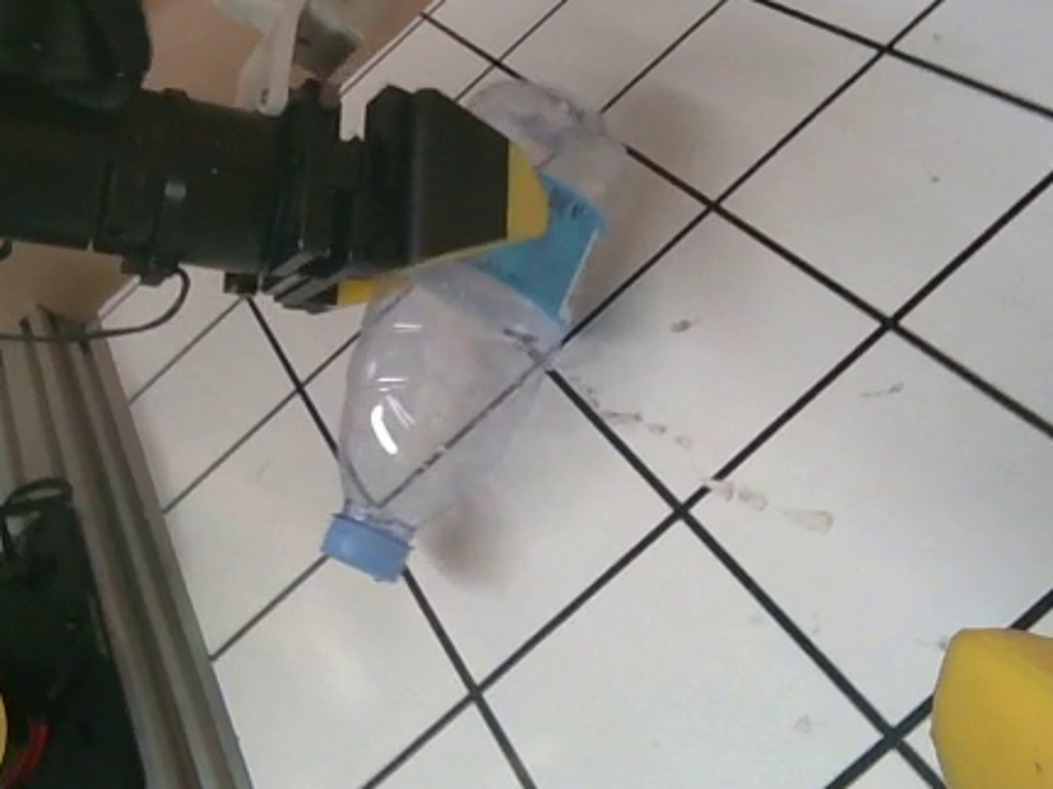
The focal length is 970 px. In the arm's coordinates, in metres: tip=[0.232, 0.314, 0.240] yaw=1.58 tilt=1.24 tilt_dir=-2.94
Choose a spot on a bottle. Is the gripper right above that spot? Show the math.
Bottle: pixel (458, 340)
Where the gripper would land: below the picture
Error right in the picture ≈ -0.094 m
Error up in the picture ≈ 0.215 m
Picture right, in the arm's axes = (cos(yaw), sin(yaw)) = (cos(1.58), sin(1.58)) = (-0.009, 1.000)
Picture up, in the arm's axes = (-sin(yaw), cos(yaw)) = (-1.000, -0.009)
Move = error right × picture right + error up × picture up = -0.094 × (-0.009, 1.000) + 0.215 × (-1.000, -0.009) = (-0.214, -0.096) m
Goal = tip + move = (0.232, 0.314) + (-0.214, -0.096) = (0.018, 0.218) m
Distance to move = √((-0.214)² + (-0.096)²) = 0.235 m
Lined up (within 0.02 m)? 0.235 ≥ 0.02, so no
